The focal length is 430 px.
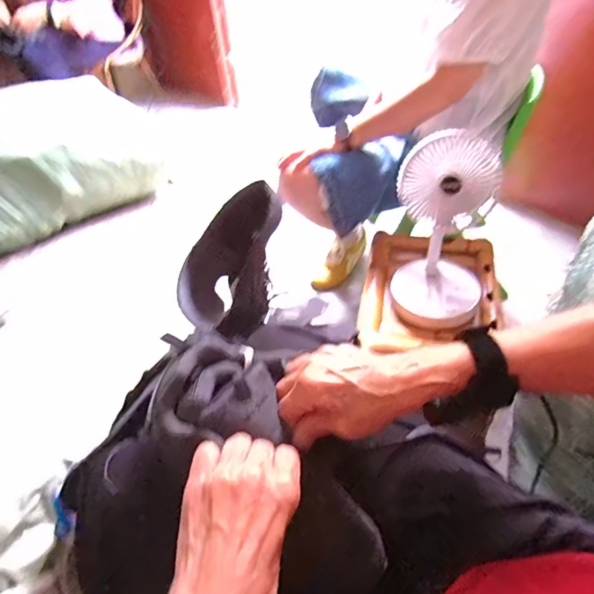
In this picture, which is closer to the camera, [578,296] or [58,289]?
[578,296]

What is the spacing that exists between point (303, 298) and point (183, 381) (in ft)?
2.981

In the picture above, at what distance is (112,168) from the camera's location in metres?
1.519

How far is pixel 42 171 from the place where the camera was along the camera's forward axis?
141.4cm

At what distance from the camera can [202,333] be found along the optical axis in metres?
0.569

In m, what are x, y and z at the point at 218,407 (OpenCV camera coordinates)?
(-0.059, 0.083, 0.324)

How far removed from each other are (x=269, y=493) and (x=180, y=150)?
6.619 ft

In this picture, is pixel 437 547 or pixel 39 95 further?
pixel 39 95

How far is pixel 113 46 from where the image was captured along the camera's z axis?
2.125 m

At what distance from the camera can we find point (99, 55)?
2.096 metres

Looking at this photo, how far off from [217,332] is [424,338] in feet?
1.353

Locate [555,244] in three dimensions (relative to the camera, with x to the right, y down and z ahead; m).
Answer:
(0.809, -0.164, 1.344)

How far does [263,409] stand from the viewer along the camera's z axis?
13.66 inches

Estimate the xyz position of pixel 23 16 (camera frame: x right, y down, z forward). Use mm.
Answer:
(-1150, -1178, 1807)

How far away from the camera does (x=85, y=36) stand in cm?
191.6

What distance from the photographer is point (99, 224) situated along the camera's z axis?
64.10 inches

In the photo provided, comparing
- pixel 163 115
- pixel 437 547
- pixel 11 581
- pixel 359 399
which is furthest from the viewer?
pixel 163 115

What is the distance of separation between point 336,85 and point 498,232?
0.695m

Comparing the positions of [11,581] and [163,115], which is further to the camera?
[163,115]

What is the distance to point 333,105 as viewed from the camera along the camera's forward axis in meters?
1.252

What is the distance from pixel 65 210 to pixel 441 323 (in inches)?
53.44

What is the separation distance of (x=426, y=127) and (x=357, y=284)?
0.498 m

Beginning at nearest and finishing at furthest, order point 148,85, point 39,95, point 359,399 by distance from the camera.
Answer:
point 359,399 → point 39,95 → point 148,85
